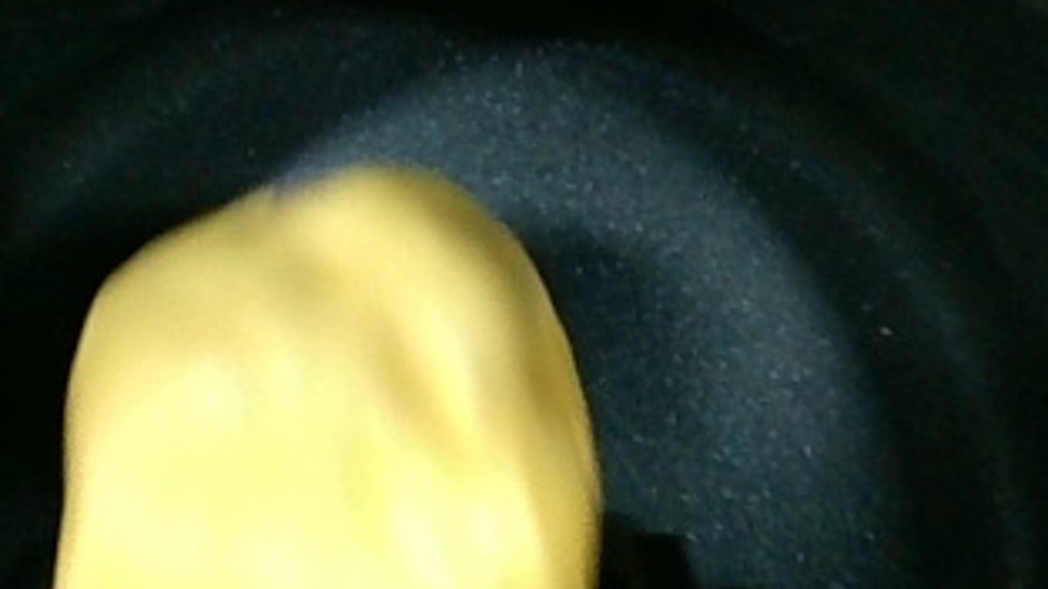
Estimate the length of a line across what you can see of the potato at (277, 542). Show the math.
Physical span ~ 4.9 cm
Edges: (58, 542), (601, 542)
Span in the image = 601 - 58 = 543 px
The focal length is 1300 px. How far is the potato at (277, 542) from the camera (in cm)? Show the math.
Distance from the camera = focal length * physical span / span in the image = 1300 * 4.9 / 543 = 11.7 cm
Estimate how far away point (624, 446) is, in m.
0.164
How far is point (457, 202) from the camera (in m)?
0.135
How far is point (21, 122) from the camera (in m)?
0.163
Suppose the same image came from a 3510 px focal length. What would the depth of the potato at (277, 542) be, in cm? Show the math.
Distance from the camera = focal length * physical span / span in the image = 3510 * 4.9 / 543 = 31.7 cm
